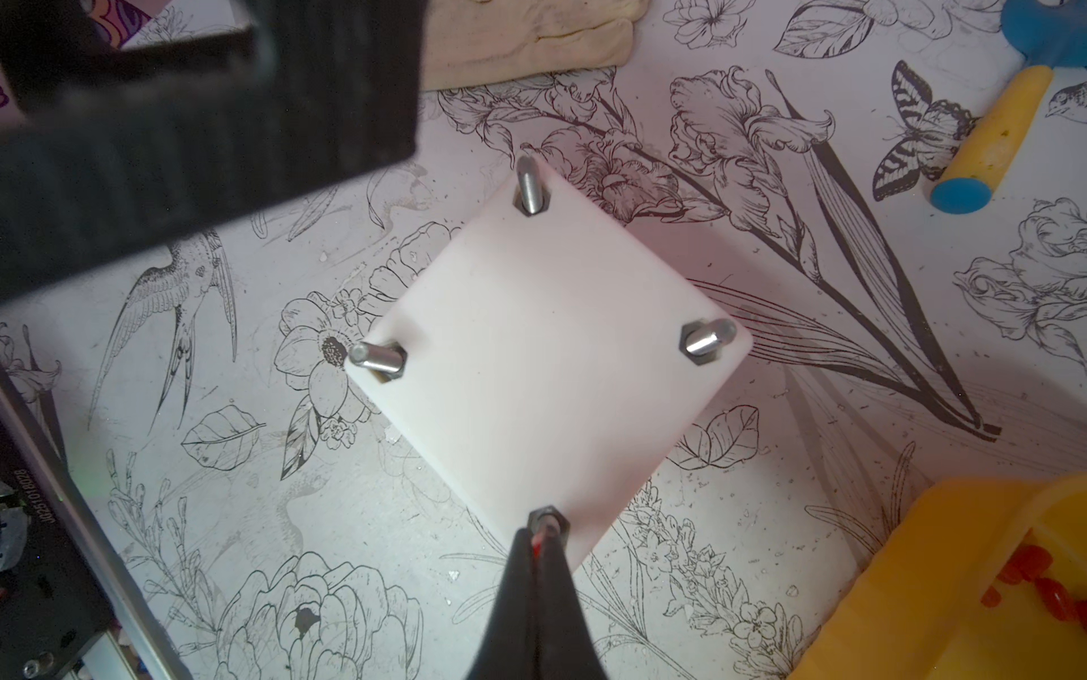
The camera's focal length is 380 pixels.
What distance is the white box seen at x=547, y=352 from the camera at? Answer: Measured from the camera, the white box seen at x=547, y=352 is 5.3 inches away.
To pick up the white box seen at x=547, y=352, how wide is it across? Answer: To fit around the white box seen at x=547, y=352, the fingers should spread 4.2 inches.
